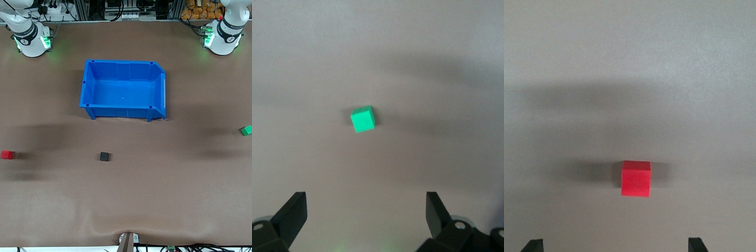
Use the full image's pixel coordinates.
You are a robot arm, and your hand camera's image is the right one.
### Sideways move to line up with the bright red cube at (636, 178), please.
About 1.7 centimeters to the right.

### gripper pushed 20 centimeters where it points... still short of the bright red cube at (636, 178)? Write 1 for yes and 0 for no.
0

